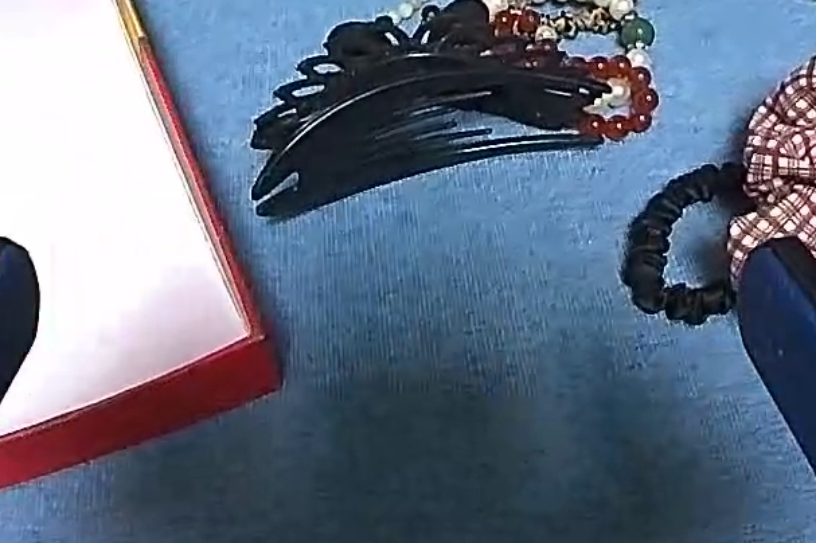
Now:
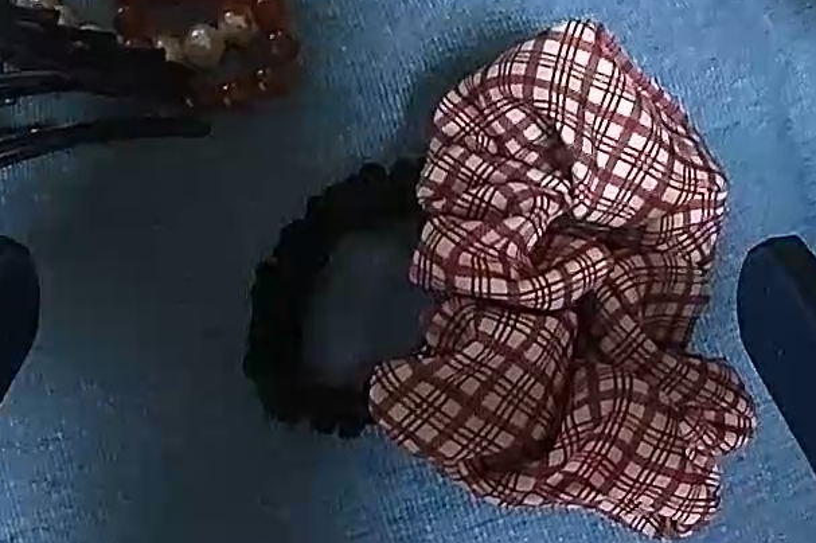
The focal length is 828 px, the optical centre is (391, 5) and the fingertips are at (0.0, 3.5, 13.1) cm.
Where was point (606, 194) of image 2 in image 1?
out of view
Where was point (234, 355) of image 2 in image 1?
[614, 272]
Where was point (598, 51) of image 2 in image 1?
out of view
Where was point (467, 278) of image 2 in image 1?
[782, 182]
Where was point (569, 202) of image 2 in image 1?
out of view
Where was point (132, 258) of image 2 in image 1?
[545, 217]
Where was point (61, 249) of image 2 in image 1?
[493, 211]
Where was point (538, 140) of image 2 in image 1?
out of view
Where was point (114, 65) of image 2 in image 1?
[552, 88]
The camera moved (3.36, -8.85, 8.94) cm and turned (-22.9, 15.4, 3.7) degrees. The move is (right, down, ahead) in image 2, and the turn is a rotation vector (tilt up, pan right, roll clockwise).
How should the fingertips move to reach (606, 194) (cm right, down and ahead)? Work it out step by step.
Same point in image 1: out of view, so can't triangulate
Estimated depth: about 13.7 cm
Right of the camera: about 3.7 cm
Down from the camera: about 3.3 cm
From the fingertips = (right, down, depth) - fingertips = (3.7, 3.3, 13.7) - (0.0, 3.5, 13.1) = (3.7, -0.2, 0.6) cm
Would the fingertips close on that exact spot? maybe
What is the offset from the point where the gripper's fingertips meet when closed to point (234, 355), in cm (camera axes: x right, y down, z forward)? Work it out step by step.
Same point in image 1: (614, 272)
Lens distortion: large, but it has little effect on this depth
Without the rotation = (614, 272) rotated by (22.9, -15.4, -3.7) degrees = (384, -79)
Shift in y = -79 - 355 = -434 px
Pixels from centre = -79 - 5 = -84 px
Depth = (focal length * move down - pixels from centre * move ahead) / shift = (828 * (-8.85) - (-84) * 8.94) / (-434) = (-7327.8 - (-750.96)) / (-434) = -6576.84 / (-434) = 15.2 cm
Right of the camera: about -3.1 cm
Down from the camera: about 7.0 cm
From the fingertips = (right, down, depth) - fingertips = (-3.1, 7.0, 15.2) - (0.0, 3.5, 13.1) = (-3.1, 3.5, 2.1) cm
Would the fingertips close on that exact spot? no
